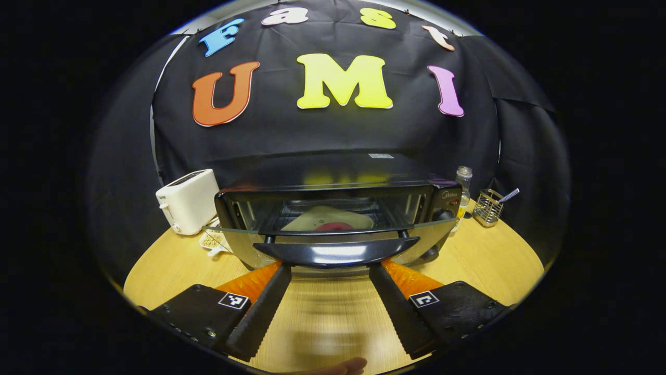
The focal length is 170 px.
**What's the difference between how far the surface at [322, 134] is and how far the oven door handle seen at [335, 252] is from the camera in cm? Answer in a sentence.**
Relative to the oven door handle seen at [335, 252], the surface at [322, 134] is further back by 39.0 centimetres.

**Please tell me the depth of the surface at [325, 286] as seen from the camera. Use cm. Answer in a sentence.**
In this image, the depth of the surface at [325, 286] is roughly 23.4 centimetres.

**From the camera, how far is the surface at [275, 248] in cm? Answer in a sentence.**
The surface at [275, 248] is at a depth of 11.8 centimetres.

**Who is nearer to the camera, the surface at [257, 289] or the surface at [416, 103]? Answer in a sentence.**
For the surface at [257, 289] versus the surface at [416, 103], closer to the camera is the surface at [257, 289].

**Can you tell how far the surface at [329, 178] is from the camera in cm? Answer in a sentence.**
The surface at [329, 178] sits 19.4 centimetres from the camera.

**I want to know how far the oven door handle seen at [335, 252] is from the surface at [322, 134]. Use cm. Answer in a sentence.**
Measured point to point, the oven door handle seen at [335, 252] and the surface at [322, 134] are 47.0 centimetres apart.

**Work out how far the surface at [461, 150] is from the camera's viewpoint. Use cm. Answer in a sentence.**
The camera is separated from the surface at [461, 150] by 52.6 centimetres.

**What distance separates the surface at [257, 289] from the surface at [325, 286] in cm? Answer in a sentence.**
Between the surface at [257, 289] and the surface at [325, 286], the distance is 18.7 centimetres.

